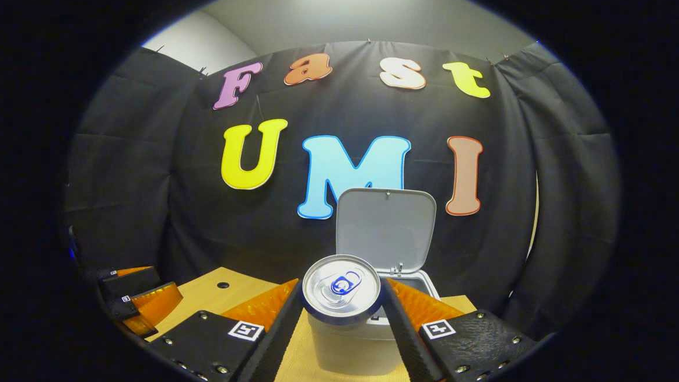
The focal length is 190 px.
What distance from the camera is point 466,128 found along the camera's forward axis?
0.50 meters

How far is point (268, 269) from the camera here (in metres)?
0.62

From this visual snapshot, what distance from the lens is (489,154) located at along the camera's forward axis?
0.49 metres

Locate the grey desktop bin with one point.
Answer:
(348,351)

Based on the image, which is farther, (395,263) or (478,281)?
(478,281)

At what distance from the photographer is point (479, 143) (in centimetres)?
49.1

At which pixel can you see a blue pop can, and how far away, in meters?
(342,285), 0.120 meters

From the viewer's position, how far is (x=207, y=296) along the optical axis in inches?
16.18

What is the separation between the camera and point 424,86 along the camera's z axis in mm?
535

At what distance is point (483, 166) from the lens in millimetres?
499

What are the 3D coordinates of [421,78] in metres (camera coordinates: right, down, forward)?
(0.311, -0.502, 0.539)

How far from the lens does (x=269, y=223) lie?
1.984 ft

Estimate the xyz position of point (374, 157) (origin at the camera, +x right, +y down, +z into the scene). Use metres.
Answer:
(0.105, -0.115, 0.536)

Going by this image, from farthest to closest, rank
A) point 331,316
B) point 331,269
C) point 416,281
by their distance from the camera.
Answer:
1. point 416,281
2. point 331,269
3. point 331,316

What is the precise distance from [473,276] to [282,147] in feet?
3.01

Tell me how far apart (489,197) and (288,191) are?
0.71m

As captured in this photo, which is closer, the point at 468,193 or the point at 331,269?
the point at 331,269

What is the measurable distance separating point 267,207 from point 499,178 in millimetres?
852

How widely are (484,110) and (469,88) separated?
4.72 inches
